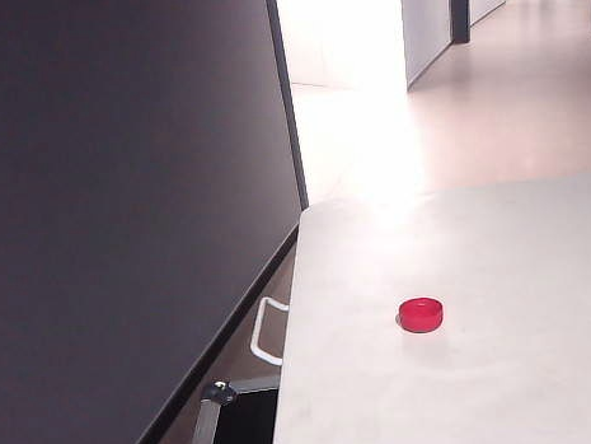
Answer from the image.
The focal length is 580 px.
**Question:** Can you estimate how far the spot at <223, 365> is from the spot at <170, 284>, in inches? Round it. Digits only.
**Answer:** 14

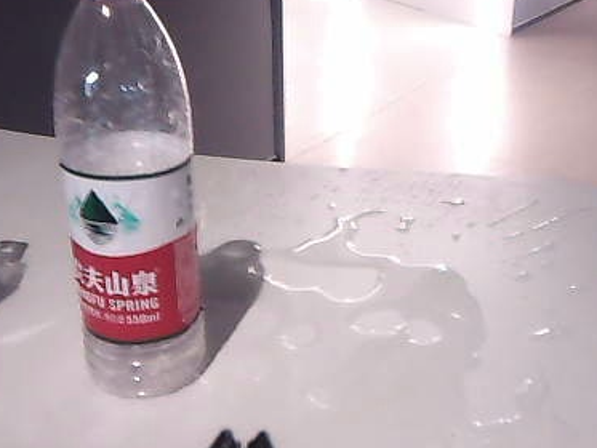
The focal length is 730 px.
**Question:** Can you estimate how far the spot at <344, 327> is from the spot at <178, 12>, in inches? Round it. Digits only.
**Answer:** 77

